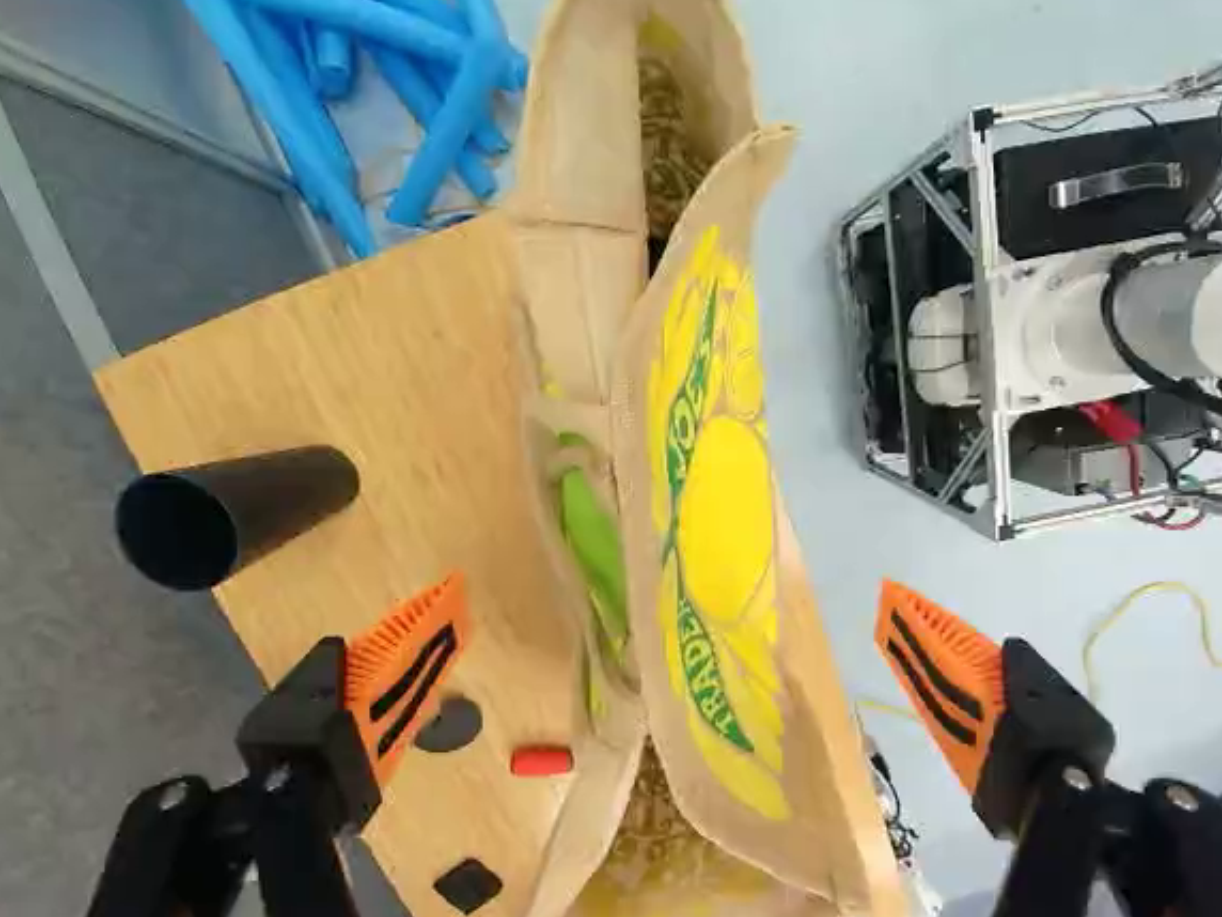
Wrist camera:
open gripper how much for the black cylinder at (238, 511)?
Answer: Something like 8.0 cm.
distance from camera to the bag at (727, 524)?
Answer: The bag at (727, 524) sits about 41.5 cm away.
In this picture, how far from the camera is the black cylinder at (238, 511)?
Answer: Approximately 35.3 cm.
